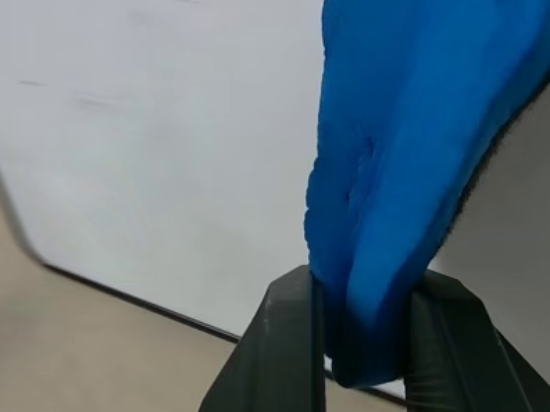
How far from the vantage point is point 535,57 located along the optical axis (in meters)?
0.075

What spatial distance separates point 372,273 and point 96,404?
0.149 meters

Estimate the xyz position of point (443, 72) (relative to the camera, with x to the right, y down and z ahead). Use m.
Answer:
(0.025, -0.020, 0.081)

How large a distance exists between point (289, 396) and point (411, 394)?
2.6 centimetres

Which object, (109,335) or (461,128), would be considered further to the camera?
(109,335)

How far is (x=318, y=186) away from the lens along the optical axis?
3.48 inches

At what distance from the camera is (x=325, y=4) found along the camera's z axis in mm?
88

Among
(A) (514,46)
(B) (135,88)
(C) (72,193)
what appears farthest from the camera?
(C) (72,193)

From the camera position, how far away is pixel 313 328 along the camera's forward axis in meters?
0.071

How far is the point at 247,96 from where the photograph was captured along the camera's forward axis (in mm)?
133

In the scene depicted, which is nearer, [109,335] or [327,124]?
[327,124]

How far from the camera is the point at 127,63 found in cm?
14.6

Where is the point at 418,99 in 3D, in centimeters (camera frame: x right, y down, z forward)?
(2.2, -1.6, 8.3)

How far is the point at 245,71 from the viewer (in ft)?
0.426

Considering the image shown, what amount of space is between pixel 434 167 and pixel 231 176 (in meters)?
0.079

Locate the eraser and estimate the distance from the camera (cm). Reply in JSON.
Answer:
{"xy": [427, 140], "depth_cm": 8.2}

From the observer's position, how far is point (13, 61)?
0.552 ft

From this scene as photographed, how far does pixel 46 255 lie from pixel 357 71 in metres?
0.180
